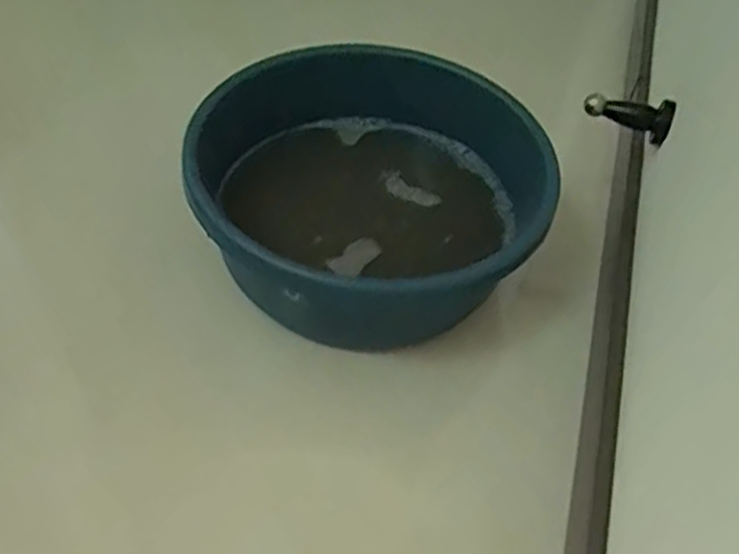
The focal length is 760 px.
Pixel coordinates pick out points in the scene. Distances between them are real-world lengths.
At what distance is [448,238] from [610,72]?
983mm

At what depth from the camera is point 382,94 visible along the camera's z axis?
3.512ft

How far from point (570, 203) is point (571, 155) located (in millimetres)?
107

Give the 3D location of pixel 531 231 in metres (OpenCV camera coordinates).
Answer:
(0.128, -0.036, 0.598)

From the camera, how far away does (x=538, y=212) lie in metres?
0.610

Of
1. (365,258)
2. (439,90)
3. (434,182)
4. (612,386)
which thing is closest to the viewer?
(612,386)

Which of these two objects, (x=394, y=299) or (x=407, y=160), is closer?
(x=394, y=299)

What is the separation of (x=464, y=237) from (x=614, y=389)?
0.198m

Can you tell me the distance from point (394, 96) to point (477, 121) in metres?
0.134

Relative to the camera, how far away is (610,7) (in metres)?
1.452

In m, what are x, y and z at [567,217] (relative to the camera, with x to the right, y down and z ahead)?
(0.422, -0.128, 1.613)

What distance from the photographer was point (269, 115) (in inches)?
29.88

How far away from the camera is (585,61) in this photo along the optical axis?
1505 mm

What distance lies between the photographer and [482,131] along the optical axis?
3.704 feet

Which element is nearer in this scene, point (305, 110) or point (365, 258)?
point (365, 258)

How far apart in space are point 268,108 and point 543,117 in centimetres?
91.2

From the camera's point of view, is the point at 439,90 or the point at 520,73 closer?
the point at 439,90

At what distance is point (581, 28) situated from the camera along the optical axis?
4.841 ft

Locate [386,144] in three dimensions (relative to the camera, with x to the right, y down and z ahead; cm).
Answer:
(1.8, -13.8, 78.6)

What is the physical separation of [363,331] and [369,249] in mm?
89

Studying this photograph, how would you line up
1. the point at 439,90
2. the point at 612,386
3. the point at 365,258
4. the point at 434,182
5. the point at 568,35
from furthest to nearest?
1. the point at 568,35
2. the point at 439,90
3. the point at 434,182
4. the point at 365,258
5. the point at 612,386

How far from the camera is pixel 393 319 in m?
0.619

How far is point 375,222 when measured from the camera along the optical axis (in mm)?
715
